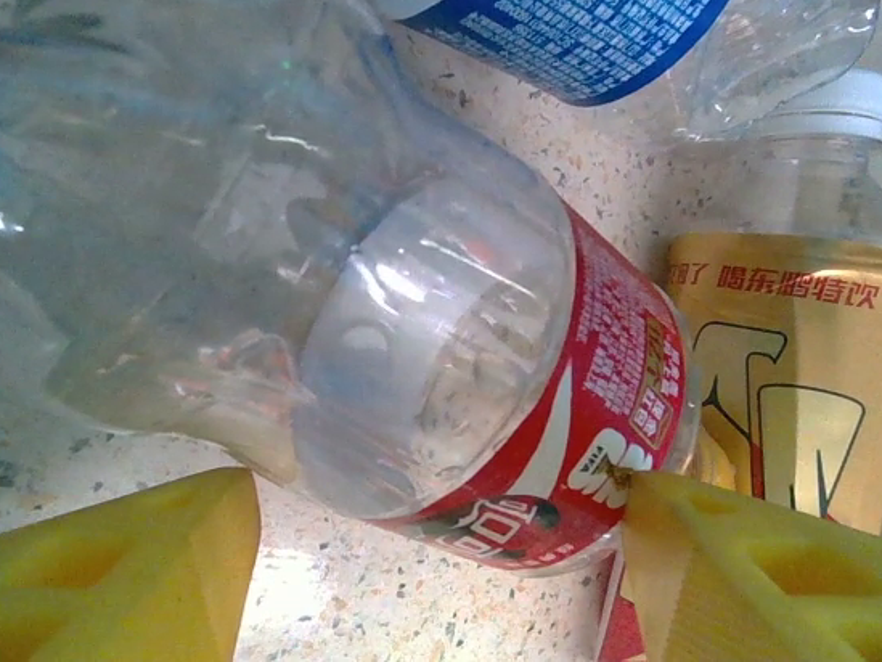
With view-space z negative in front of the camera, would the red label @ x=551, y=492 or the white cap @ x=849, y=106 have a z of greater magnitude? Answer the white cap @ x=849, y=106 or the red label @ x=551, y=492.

the white cap

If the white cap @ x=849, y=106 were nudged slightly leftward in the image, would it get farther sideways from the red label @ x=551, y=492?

no

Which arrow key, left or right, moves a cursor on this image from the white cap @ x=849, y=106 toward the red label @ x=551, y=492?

left

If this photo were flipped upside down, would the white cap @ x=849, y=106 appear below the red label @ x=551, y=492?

yes

